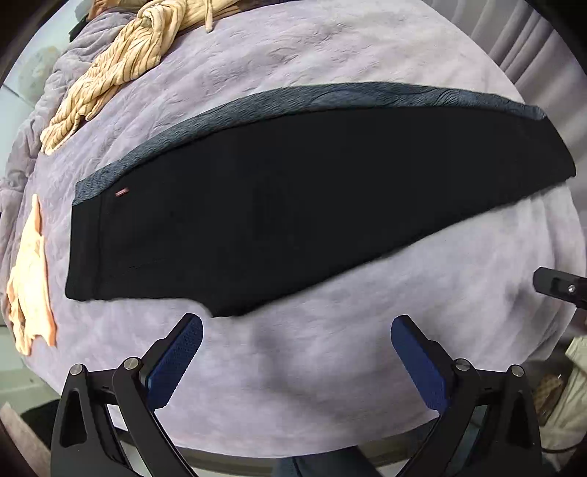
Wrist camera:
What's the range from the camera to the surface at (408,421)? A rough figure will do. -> 12 centimeters
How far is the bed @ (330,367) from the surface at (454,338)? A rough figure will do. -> 9 centimeters
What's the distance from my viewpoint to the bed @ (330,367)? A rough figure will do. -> 14 centimeters
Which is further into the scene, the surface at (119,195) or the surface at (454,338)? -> The surface at (119,195)
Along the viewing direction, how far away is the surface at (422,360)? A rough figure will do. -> 7 centimeters
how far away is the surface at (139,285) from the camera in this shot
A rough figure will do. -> 17 centimeters
